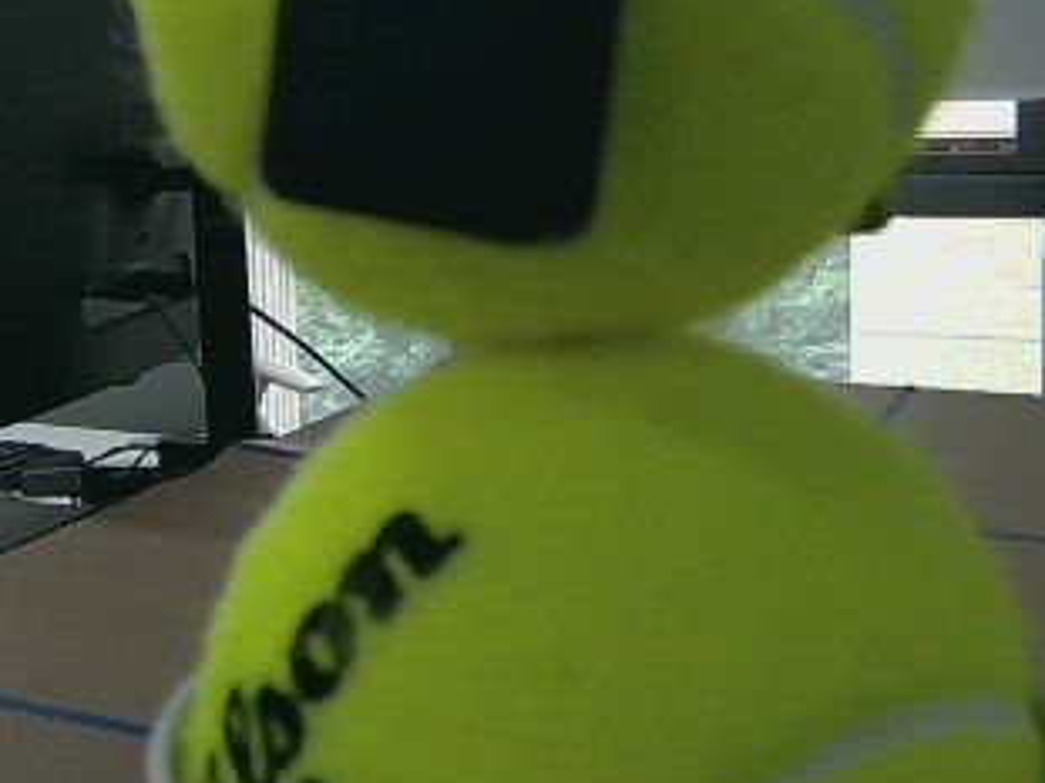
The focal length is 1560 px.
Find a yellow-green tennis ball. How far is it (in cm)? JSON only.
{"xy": [613, 653], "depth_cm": 13.6}
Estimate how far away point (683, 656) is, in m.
0.137
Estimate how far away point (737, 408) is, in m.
0.150
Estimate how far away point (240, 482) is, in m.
1.008
